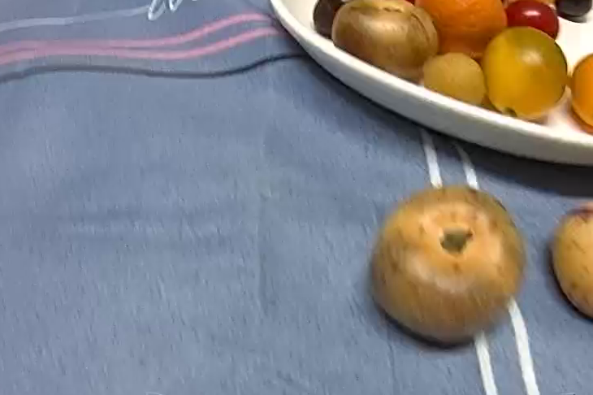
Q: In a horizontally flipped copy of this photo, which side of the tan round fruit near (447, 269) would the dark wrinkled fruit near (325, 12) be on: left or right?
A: Right
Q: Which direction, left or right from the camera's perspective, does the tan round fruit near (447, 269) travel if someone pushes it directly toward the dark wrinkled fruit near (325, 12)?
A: Left
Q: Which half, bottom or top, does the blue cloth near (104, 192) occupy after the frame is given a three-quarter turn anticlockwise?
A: Top
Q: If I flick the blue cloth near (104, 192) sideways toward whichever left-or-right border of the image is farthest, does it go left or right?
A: Right
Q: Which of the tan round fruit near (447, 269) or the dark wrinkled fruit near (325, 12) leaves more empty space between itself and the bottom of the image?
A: The dark wrinkled fruit
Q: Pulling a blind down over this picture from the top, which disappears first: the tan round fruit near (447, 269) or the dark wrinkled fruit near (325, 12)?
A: The dark wrinkled fruit
